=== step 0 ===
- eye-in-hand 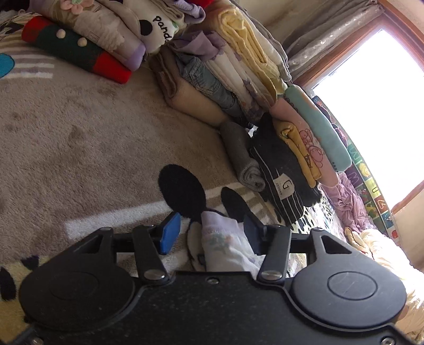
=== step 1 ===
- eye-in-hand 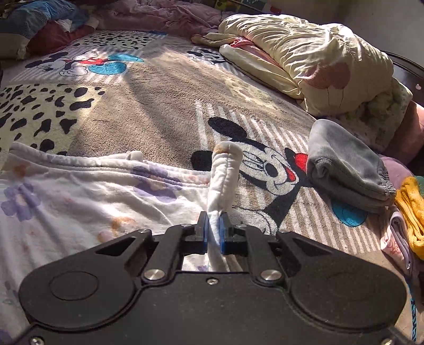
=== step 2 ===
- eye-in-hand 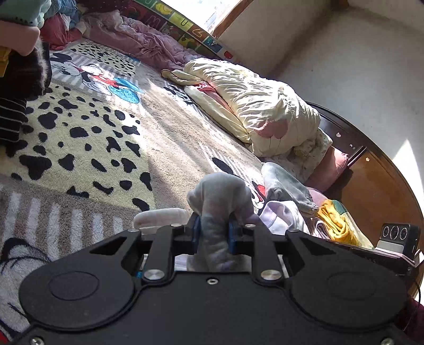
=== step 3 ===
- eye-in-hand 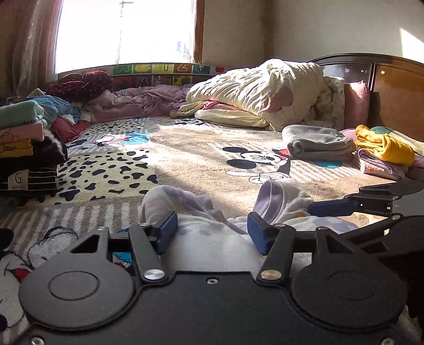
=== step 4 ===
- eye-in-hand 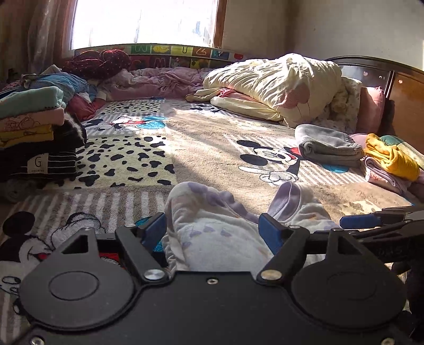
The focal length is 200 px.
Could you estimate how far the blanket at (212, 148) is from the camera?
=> approx. 52.0 centimeters
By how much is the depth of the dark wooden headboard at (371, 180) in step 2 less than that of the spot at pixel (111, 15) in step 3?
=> 25.3 centimeters
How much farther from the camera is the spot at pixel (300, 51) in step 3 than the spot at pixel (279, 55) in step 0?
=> 102.8 centimeters
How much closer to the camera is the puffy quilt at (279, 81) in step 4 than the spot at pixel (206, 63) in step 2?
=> 15.9 centimeters
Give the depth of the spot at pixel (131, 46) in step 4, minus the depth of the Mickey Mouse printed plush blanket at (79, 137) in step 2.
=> 104.7 centimeters
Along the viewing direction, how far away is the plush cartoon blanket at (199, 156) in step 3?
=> approx. 49.3 centimeters
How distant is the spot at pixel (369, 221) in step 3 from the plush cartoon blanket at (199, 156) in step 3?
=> approx. 40.4 centimeters
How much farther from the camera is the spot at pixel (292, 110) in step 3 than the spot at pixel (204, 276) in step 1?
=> 77.8 centimeters
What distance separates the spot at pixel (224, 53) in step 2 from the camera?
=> approx. 148.8 centimeters
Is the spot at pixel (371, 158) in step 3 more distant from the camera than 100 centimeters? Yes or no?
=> no
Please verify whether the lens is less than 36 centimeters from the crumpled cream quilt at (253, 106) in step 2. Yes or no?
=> no
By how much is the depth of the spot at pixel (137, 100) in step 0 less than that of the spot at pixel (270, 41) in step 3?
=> 144.3 centimeters
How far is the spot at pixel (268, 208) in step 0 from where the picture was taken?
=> approx. 34.5 centimeters
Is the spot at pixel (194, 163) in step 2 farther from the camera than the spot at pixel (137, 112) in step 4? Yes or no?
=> no
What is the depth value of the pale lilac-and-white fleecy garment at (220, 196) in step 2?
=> approx. 12.7 centimeters
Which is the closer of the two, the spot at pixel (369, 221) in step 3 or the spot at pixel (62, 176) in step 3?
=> the spot at pixel (369, 221) in step 3
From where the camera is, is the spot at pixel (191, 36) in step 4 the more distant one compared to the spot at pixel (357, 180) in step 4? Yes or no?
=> yes
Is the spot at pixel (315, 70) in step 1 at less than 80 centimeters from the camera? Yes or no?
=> yes
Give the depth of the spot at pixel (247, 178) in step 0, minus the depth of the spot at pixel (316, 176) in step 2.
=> -73.4 centimeters
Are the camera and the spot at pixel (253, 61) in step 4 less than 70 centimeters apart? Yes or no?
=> no
